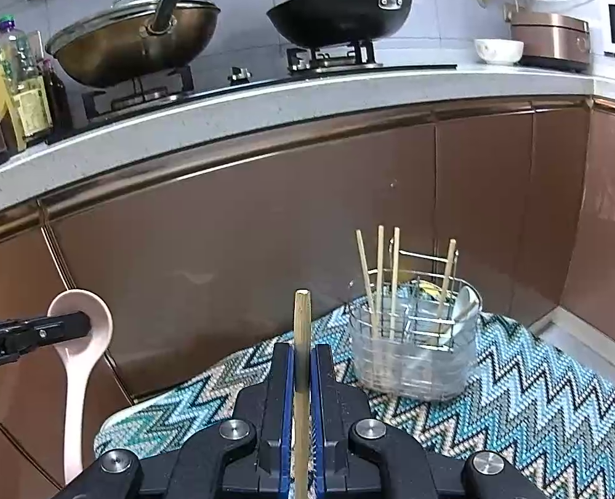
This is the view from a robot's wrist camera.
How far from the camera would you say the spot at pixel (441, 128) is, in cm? About 56.4 centimetres.
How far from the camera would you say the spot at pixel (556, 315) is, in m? About 1.060 metres.
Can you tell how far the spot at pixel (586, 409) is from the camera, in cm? About 34.4 centimetres.
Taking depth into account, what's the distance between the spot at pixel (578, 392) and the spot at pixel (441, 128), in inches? About 17.5 inches.
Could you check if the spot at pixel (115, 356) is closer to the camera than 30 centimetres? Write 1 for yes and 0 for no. 0
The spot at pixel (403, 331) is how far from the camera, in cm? About 39.0 centimetres.
